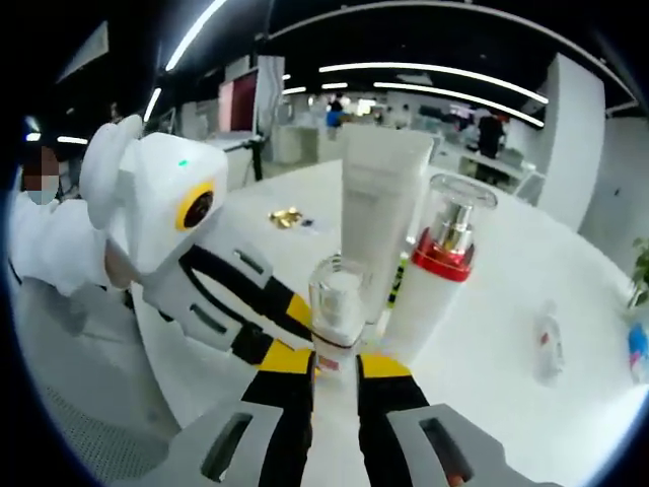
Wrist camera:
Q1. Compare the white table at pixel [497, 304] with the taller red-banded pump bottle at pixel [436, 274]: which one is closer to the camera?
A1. The taller red-banded pump bottle

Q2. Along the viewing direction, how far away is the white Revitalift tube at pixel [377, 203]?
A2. 12.7cm

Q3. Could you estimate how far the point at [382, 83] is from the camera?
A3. 330.0cm

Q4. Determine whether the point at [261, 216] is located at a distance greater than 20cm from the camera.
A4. Yes

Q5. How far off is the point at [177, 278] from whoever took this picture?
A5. 10.4cm

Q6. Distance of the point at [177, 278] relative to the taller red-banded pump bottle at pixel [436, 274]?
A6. 15.3cm

